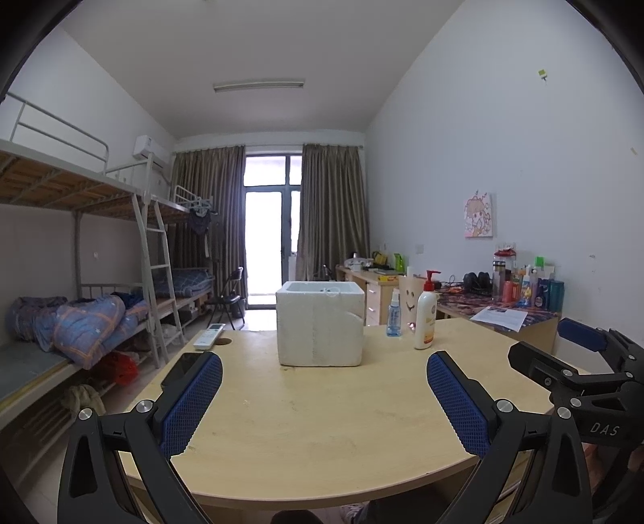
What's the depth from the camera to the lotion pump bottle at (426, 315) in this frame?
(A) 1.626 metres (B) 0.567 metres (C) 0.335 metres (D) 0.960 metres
(B)
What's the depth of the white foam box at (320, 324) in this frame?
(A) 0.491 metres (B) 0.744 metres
(A)
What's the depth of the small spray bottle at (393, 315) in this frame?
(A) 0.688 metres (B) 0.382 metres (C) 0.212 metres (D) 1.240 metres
(A)
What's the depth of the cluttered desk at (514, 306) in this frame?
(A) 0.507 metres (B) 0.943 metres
(B)
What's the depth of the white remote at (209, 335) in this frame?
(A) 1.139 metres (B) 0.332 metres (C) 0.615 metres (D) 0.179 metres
(C)
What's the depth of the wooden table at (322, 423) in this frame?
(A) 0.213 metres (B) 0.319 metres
(B)
